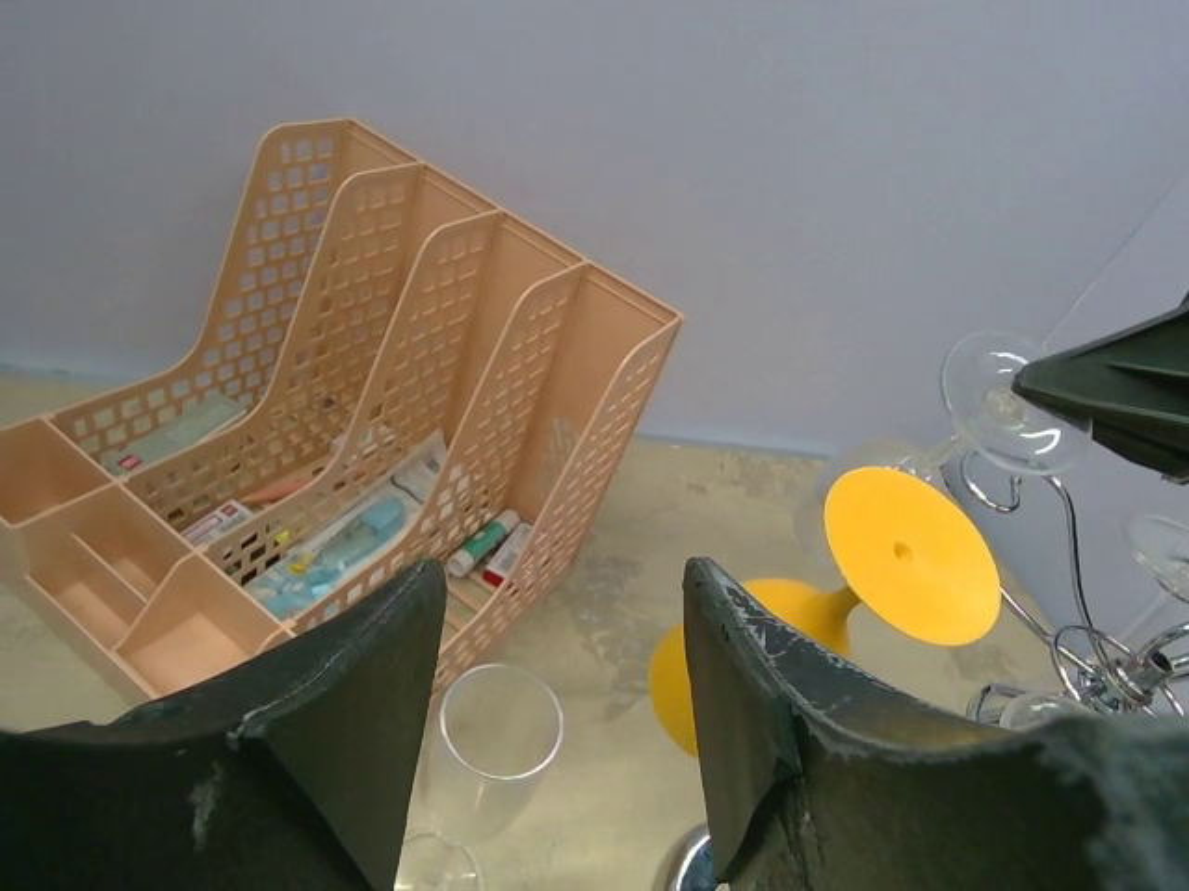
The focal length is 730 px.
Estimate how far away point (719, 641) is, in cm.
10.4
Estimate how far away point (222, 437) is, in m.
0.54
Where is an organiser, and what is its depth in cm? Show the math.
Location: (415, 314)
Edges: (119, 683), (530, 226)
Apparent span = sqrt((530 - 119)**2 + (683 - 226)**2) = 615 px
True span ~ 40.4 cm
Depth = focal length * true span / apparent span = 730 * 40.4 / 615 = 48.0 cm
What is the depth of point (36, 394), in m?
0.63
